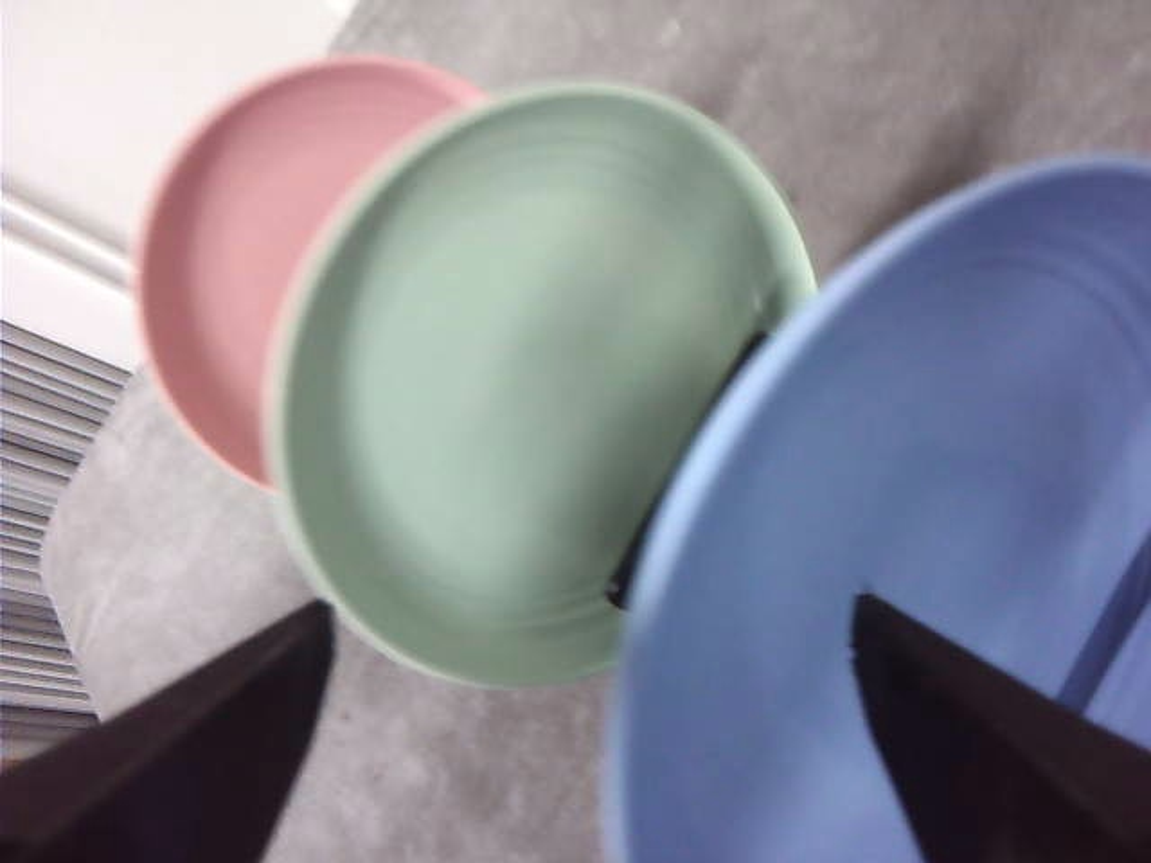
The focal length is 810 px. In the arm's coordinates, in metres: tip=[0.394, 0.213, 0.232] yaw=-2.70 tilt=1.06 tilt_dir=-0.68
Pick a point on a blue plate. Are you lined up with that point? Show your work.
Blue plate: at (932, 444)
Where the gripper would land, going straight down: (667, 652)
Gap right in the picture ≈ 0.039 m
Gap up in the picture ≈ 0.049 m
Picture right, in the arm's axes = (cos(yaw), sin(yaw)) = (cos(-2.70), sin(-2.70)) = (-0.904, -0.427)
Picture up, in the arm's axes = (-sin(yaw), cos(yaw)) = (0.427, -0.904)
Move = gap right × picture right + gap up × picture up = 0.039 × (-0.904, -0.427) + 0.049 × (0.427, -0.904) = (-0.014, -0.061) m
Target = tip + move = (0.394, 0.213) + (-0.014, -0.061) = (0.380, 0.152) m
Length of the move = √((-0.014)² + (-0.061)²) = 0.063 m
Lined up (within 0.02 m)? 0.063 ≥ 0.02, so no
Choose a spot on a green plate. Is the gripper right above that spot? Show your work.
Green plate: at (529, 304)
Where the gripper would land, going straight down: (667, 652)
Gap right in the picture ≈ -0.071 m
Gap up in the picture ≈ 0.133 m
Picture right, in the arm's axes = (cos(yaw), sin(yaw)) = (cos(-2.70), sin(-2.70)) = (-0.904, -0.427)
Picture up, in the arm's axes = (-sin(yaw), cos(yaw)) = (0.427, -0.904)
Move = gap right × picture right + gap up × picture up = -0.071 × (-0.904, -0.427) + 0.133 × (0.427, -0.904) = (0.121, -0.090) m
Target = tip + move = (0.394, 0.213) + (0.121, -0.090) = (0.515, 0.123) m
Length of the move = √(0.121² + (-0.090)²) = 0.151 m
Lined up (within 0.02 m)? 0.151 ≥ 0.02, so no
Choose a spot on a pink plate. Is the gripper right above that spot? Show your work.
Pink plate: at (249, 189)
Where the gripper would land, going straight down: (667, 652)
Gap right in the picture ≈ -0.193 m
Gap up in the picture ≈ 0.224 m
Picture right, in the arm's axes = (cos(yaw), sin(yaw)) = (cos(-2.70), sin(-2.70)) = (-0.904, -0.427)
Picture up, in the arm's axes = (-sin(yaw), cos(yaw)) = (0.427, -0.904)
Move = gap right × picture right + gap up × picture up = -0.193 × (-0.904, -0.427) + 0.224 × (0.427, -0.904) = (0.270, -0.120) m
Target = tip + move = (0.394, 0.213) + (0.270, -0.120) = (0.664, 0.093) m
Length of the move = √(0.270² + (-0.120)²) = 0.295 m
Lined up (within 0.02 m)? 0.295 ≥ 0.02, so no
